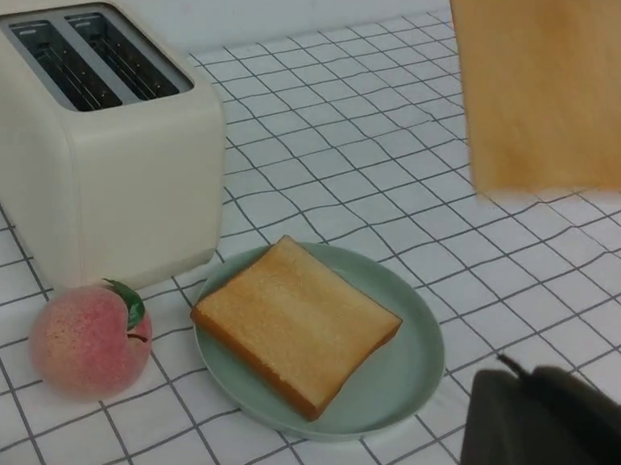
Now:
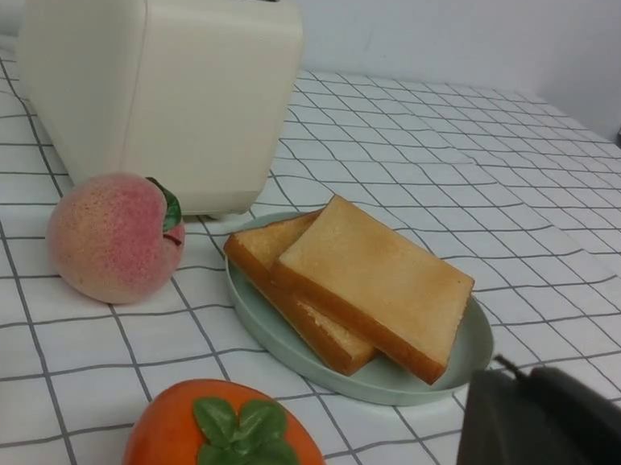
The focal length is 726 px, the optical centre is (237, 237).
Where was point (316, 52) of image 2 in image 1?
[264, 27]
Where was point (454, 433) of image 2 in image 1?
[418, 450]
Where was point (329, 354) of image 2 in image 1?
[297, 404]
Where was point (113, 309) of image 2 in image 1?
[101, 402]
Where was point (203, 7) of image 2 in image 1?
[121, 122]
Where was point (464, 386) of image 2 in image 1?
[419, 406]
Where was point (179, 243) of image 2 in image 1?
[146, 338]
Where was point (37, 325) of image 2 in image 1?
[38, 437]
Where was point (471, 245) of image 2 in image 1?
[429, 228]
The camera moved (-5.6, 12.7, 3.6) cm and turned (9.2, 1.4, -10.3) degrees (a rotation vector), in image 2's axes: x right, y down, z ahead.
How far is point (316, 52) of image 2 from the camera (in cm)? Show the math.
In image 1: (264, 27)
Lens distortion: small
With the camera's turn undone = (264, 27) rotated by (-9.2, -1.4, 10.3) degrees = (271, 155)
Parallax in y = 155 - 52 = 103 px
Pixels from centre = 155 - 237 = -82 px
Depth = (focal length · move down - pixels from centre · move ahead) / parallax = (726 · 12.7 - (-82) · 3.6) / 103 = (9220.2 - (-295.2)) / 103 = 9515.4 / 103 = 92.4 cm
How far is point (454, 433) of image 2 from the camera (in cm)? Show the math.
In image 1: (418, 450)
Lens distortion: small
With the camera's turn undone = (418, 450) rotated by (-9.2, -1.4, 10.3) degrees = (356, 612)
Parallax in y = 612 - 433 = 179 px
Pixels from centre = 612 - 237 = 375 px
Depth = (focal length · move down - pixels from centre · move ahead) / parallax = (726 · 12.7 - 375 · 3.6) / 179 = (9220.2 - 1350) / 179 = 7870.2 / 179 = 44.0 cm
